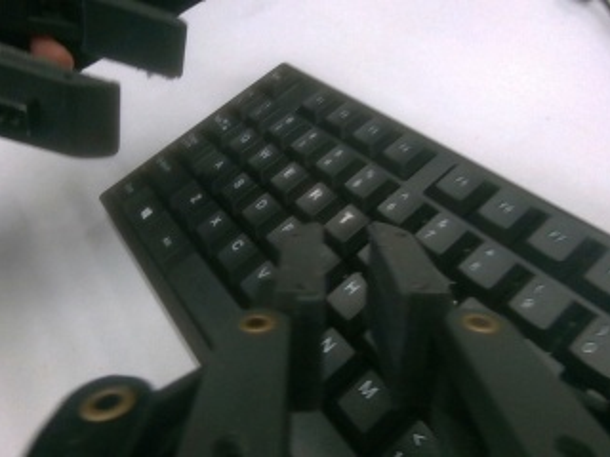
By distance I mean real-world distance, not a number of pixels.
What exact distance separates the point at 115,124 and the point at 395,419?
0.379 feet

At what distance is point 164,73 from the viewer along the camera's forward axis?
0.179 m

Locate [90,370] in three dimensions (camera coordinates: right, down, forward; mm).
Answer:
(-89, 59, 172)

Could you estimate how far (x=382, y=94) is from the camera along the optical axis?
0.231 metres

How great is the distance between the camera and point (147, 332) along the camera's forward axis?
0.176 metres

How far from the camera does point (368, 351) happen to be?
5.11 inches

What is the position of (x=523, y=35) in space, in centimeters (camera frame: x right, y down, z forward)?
(12.4, -11.0, 23.2)

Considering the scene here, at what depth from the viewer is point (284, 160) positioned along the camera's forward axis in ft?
0.614

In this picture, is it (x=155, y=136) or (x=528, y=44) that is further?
(x=155, y=136)

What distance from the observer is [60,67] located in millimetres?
110

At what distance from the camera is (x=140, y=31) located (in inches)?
6.60

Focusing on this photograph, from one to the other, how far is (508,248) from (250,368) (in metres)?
0.111

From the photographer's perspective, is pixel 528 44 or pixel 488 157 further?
pixel 528 44

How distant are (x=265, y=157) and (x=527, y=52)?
0.156m

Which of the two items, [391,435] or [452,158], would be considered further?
[452,158]

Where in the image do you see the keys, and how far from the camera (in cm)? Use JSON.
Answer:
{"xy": [504, 210], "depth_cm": 14.2}

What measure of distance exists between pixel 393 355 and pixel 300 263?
0.025 meters

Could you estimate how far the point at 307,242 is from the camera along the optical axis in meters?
0.095
